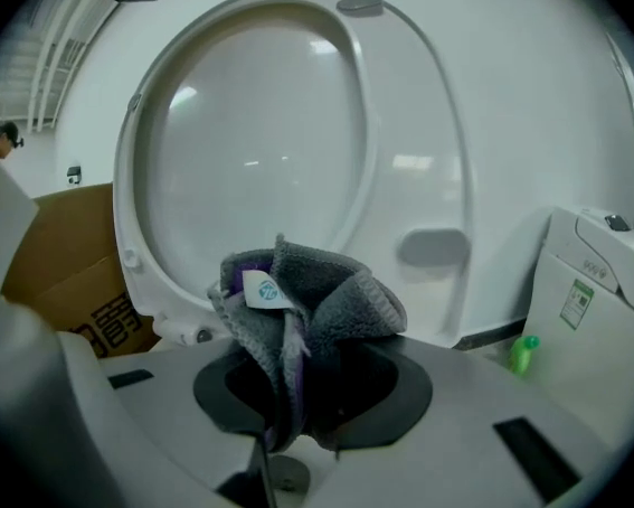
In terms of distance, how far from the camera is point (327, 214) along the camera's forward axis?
102 mm

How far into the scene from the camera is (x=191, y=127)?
111 millimetres

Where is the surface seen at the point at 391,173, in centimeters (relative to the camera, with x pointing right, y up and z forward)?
(4.0, 4.3, 8.0)

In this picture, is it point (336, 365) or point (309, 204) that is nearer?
point (336, 365)

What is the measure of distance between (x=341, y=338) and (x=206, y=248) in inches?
5.31

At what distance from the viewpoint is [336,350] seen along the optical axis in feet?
0.27

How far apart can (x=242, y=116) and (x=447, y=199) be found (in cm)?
15.4

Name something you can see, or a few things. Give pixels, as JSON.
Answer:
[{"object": "small green bottle", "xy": [524, 353]}, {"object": "bunched grey cloth", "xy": [319, 301]}]

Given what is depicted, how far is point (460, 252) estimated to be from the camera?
0.262 feet

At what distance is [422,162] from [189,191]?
18.2 centimetres

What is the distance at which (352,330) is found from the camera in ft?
0.25

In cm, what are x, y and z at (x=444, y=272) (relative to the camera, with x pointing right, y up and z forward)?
(7.6, -1.2, 8.7)

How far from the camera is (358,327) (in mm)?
76

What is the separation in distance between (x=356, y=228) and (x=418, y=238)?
3.6 centimetres

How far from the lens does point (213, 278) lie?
0.14 m

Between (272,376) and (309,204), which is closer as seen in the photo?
(272,376)

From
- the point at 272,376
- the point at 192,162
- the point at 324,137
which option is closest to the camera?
the point at 272,376

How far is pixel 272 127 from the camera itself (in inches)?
3.88
